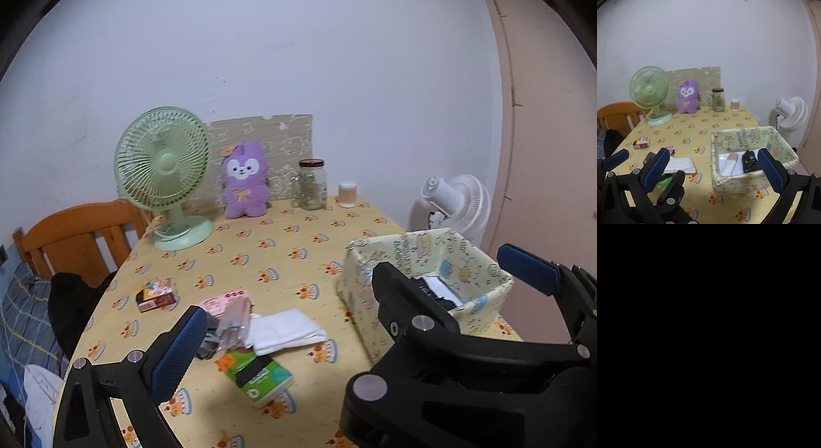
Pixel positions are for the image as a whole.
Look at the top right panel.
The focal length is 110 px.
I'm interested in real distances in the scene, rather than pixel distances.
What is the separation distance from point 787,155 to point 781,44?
87.9 centimetres

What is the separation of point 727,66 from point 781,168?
729 millimetres

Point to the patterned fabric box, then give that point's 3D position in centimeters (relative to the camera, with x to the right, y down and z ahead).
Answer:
(750, 187), at (9.2, 16.9, 18.0)

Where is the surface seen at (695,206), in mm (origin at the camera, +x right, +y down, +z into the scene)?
(-34, 220, 174)

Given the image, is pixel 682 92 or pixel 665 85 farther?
pixel 682 92

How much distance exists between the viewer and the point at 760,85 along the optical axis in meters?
0.740

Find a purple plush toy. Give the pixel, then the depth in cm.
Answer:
(688,99), 65.7 cm

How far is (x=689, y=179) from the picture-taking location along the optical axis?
25.3 cm

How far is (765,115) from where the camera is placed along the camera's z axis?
83.8cm

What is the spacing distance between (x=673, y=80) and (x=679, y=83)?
0.053 metres

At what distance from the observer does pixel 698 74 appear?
2.317 ft

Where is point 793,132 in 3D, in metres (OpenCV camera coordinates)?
(0.976, 0.224, 0.926)

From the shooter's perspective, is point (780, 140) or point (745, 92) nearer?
point (780, 140)

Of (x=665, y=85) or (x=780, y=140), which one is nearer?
(x=780, y=140)

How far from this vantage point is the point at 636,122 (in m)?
0.790

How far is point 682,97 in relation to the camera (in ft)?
2.175

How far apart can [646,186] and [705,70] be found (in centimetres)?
72.8

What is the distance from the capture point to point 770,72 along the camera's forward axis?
0.698 metres

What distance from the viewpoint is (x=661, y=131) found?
499mm
